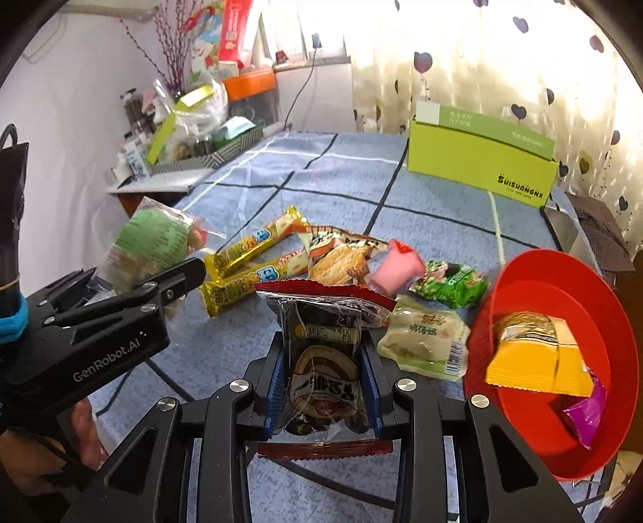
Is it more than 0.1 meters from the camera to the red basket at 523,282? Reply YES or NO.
YES
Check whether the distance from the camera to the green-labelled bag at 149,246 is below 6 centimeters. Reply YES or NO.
NO
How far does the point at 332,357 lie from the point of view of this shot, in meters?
0.101 meters
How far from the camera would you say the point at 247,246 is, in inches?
10.3 inches
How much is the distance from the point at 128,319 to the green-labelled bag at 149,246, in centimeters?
6.5 centimeters
